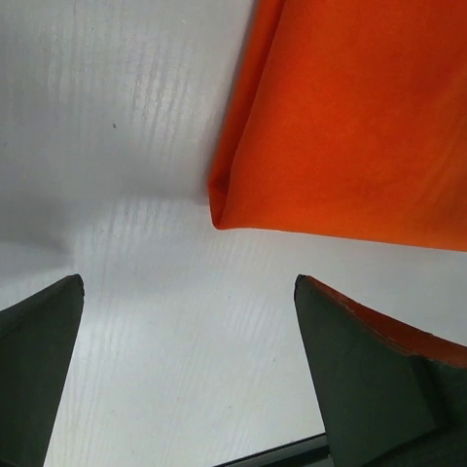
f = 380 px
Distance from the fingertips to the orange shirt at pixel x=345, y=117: 0.104 m.
